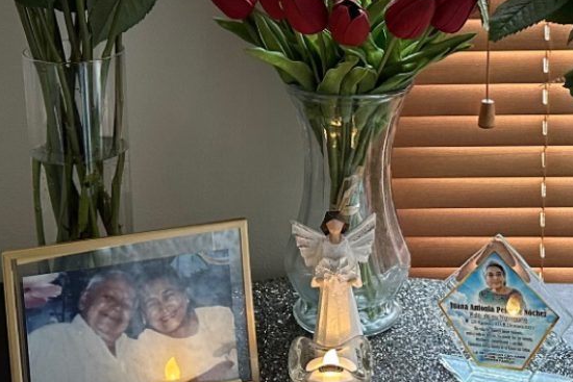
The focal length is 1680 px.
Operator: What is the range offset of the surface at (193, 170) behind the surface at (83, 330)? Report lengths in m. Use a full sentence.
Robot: The camera's distance to the surface at (193, 170) is greater than its distance to the surface at (83, 330) by 0.23m.
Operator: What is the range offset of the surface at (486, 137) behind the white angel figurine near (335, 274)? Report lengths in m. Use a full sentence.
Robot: The camera's distance to the surface at (486, 137) is greater than its distance to the white angel figurine near (335, 274) by 0.27m.
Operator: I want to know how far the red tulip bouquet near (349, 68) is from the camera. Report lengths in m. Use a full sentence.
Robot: The depth at the red tulip bouquet near (349, 68) is 1.31m.
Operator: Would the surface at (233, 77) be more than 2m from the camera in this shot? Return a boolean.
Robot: false
